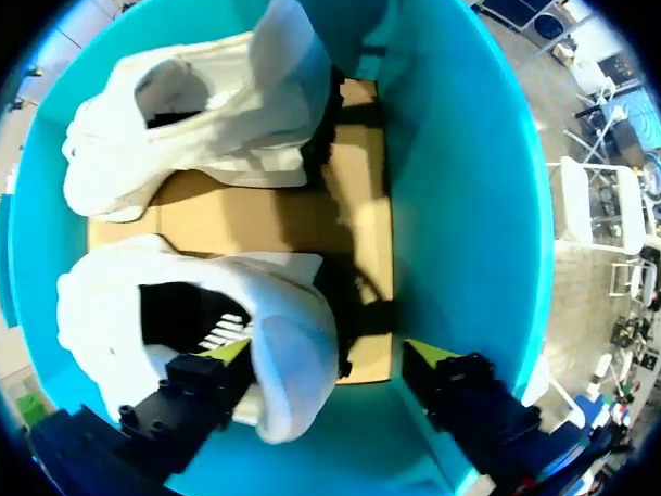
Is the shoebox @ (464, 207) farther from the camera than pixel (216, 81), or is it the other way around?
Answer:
Pixel (216, 81).
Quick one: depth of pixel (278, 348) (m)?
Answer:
0.070 meters.
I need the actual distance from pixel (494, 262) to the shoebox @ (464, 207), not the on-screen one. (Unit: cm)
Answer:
2.7 centimeters.
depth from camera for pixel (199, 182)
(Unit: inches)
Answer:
6.7 inches.
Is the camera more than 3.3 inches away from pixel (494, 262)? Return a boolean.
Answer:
False
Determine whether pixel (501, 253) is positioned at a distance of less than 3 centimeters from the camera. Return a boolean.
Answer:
False
